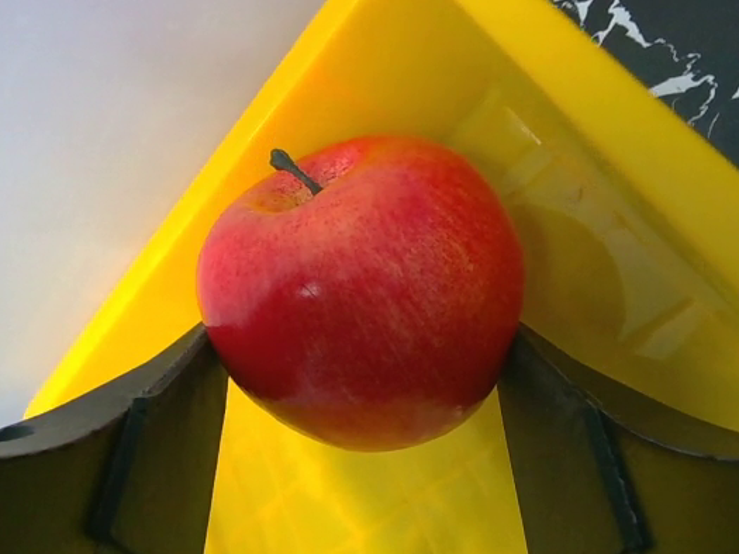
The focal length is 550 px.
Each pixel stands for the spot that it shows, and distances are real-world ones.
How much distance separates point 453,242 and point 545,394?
0.109ft

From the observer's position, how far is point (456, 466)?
16.4 cm

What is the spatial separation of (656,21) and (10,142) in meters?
0.183

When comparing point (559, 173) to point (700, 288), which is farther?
point (559, 173)

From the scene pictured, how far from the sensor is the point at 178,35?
15.4cm

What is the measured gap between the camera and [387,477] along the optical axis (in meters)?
0.179

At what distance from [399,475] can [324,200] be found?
0.103m

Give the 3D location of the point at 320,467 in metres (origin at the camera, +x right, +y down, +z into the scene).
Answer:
(-0.018, 0.068, 0.198)

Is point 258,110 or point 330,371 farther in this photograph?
point 258,110

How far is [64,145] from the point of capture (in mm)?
162

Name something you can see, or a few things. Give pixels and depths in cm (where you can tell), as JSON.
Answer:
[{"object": "yellow plastic tray", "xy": [648, 201]}, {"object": "glossy red toy apple", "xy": [358, 290], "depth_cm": 10.5}]

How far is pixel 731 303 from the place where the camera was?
0.125 m

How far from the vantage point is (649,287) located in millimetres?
139

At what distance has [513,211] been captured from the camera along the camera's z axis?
0.164m

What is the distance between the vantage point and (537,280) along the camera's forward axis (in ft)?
0.516

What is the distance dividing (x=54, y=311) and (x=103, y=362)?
1.21 inches

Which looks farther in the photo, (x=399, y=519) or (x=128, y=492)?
(x=399, y=519)

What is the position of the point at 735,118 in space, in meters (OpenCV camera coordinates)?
(0.090, -0.039, 0.133)
